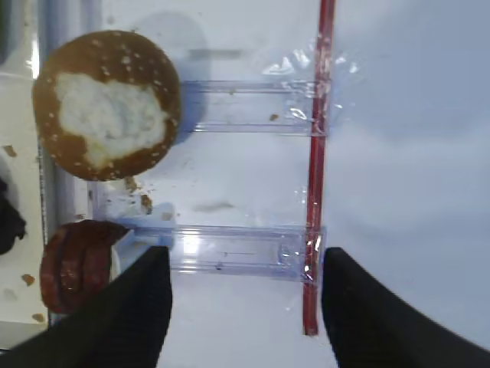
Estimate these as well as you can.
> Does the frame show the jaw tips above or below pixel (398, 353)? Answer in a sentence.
In the frame, the jaw tips are above pixel (398, 353).
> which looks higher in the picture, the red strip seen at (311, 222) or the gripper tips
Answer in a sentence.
The red strip seen at (311, 222) is higher in the picture.
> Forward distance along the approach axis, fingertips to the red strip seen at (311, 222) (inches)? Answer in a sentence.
The forward distance from the fingertips along the gripper's axis to the red strip seen at (311, 222) is 5.6 inches.
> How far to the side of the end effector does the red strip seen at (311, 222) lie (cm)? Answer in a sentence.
Lining my fingers up with the red strip seen at (311, 222) takes a sideways move of 4.9 centimeters to the right.
